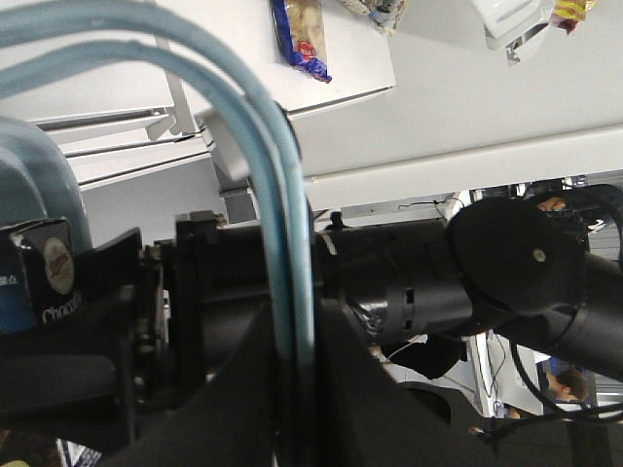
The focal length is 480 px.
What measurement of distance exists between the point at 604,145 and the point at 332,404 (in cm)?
134.4

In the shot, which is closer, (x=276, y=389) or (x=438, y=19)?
(x=276, y=389)

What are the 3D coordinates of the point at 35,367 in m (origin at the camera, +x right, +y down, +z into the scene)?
(-0.092, 0.053, 0.166)

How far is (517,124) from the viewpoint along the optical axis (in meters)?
1.236

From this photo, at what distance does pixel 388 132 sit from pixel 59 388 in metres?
1.272

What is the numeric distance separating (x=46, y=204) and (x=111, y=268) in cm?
4.8

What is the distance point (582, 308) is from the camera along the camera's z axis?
24.2 cm

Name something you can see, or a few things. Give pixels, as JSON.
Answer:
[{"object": "thin hoop handles", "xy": [277, 195]}]

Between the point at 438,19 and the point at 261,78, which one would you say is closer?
the point at 261,78

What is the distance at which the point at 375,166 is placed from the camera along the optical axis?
1.414 m

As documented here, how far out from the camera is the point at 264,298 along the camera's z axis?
0.675 feet

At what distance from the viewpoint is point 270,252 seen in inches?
3.84

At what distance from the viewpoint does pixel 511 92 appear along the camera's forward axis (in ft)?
3.982

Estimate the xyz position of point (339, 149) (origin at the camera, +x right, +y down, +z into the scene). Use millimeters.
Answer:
(110, -197, 1432)

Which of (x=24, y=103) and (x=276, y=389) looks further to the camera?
(x=24, y=103)

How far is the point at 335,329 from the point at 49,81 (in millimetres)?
324

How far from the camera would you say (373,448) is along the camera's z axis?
6.0 centimetres

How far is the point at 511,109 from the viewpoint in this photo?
1228mm
